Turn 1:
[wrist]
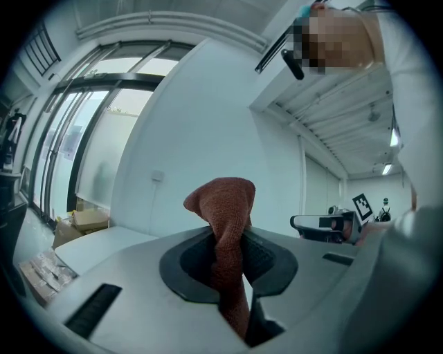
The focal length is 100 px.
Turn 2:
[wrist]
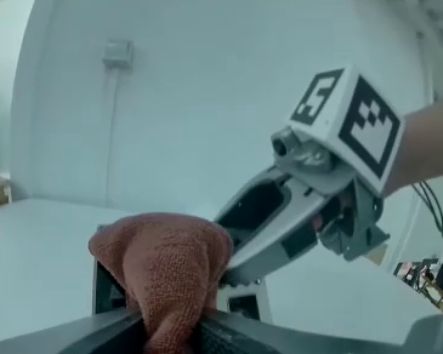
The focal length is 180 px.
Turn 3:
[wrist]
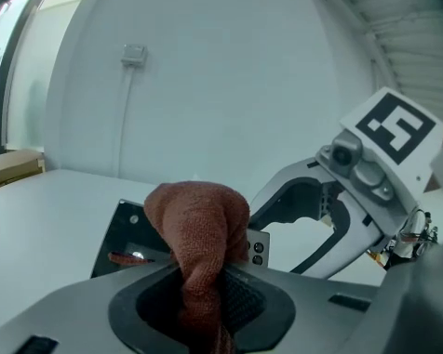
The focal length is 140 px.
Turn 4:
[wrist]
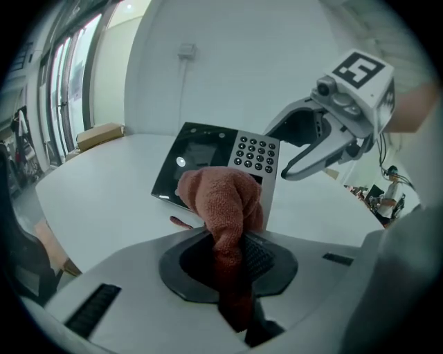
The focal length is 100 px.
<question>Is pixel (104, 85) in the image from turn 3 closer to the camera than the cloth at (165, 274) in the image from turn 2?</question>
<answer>Nope</answer>
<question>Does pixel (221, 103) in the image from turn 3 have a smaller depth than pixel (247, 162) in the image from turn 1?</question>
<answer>Yep</answer>
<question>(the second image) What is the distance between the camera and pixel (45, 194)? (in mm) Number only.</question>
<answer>436</answer>
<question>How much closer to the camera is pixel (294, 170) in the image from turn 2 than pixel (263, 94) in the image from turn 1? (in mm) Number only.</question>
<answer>888</answer>
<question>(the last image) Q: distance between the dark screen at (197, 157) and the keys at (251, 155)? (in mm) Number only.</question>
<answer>73</answer>
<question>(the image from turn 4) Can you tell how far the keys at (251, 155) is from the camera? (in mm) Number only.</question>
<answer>131</answer>
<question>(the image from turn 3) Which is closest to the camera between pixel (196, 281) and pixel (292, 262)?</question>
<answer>pixel (196, 281)</answer>
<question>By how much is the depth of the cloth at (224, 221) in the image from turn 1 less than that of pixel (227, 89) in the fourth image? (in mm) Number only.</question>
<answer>374</answer>
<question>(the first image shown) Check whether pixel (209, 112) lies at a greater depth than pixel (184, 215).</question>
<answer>Yep</answer>
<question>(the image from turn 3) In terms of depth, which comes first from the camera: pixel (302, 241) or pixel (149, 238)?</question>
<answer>pixel (149, 238)</answer>
